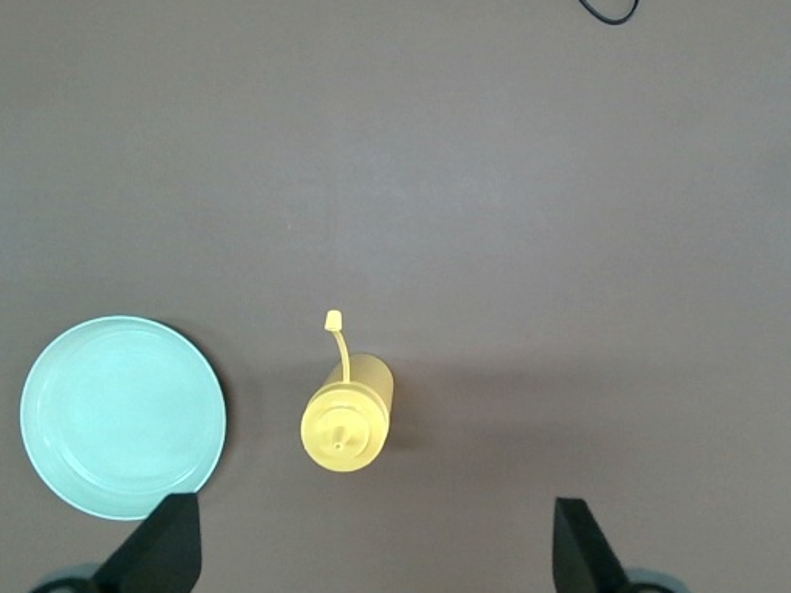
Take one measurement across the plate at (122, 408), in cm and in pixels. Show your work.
Physical span ≈ 19.5 cm
Opposite edges: (31, 462), (212, 369)
Span in pixels = √((212 - 31)² + (462 - 369)²) = 203 px
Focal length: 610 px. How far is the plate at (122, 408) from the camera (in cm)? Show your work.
Distance from the camera = focal length · physical span / span in pixels = 610 · 19.5 / 203 = 58.6 cm
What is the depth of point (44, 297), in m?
0.595
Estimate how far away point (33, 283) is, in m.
0.594
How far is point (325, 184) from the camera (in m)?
0.589
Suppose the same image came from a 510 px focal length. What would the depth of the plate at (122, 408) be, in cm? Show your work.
Distance from the camera = focal length · physical span / span in pixels = 510 · 19.5 / 203 = 49.0 cm
